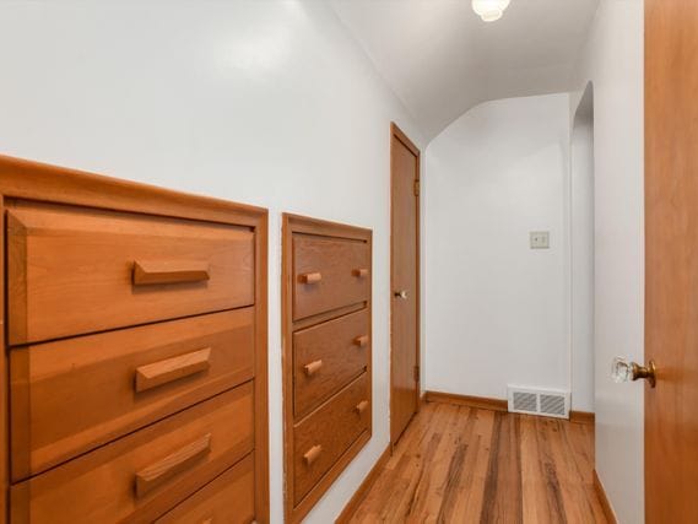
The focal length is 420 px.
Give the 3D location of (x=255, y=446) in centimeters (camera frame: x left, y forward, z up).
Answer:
(26, 119, -52)

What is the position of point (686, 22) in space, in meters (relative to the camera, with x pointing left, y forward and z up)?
(-0.57, 0.71, 0.41)

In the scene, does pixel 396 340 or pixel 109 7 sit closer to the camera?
pixel 109 7

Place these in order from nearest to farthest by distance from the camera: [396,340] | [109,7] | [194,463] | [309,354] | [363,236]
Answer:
[109,7] → [194,463] → [309,354] → [363,236] → [396,340]

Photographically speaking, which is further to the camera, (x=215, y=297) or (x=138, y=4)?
(x=215, y=297)

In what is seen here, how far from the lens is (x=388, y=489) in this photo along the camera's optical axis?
2.12 metres

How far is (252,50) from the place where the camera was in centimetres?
118

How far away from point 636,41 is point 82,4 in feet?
5.06

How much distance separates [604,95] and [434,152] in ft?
5.31

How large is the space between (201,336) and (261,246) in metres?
0.34

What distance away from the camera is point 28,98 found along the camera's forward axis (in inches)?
25.6

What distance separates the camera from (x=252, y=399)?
3.87 ft

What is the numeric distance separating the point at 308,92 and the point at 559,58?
181 centimetres

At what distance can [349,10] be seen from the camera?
1739mm

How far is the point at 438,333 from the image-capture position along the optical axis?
3403mm

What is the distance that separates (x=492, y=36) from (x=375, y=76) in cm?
66

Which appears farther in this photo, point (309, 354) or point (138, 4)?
point (309, 354)

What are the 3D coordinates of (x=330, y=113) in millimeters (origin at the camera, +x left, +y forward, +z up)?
(75, 1714, 605)

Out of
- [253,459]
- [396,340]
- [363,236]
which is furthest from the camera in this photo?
[396,340]

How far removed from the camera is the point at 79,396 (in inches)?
28.1

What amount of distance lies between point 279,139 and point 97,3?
633 millimetres

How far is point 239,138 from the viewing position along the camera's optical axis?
114 centimetres

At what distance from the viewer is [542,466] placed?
7.67ft
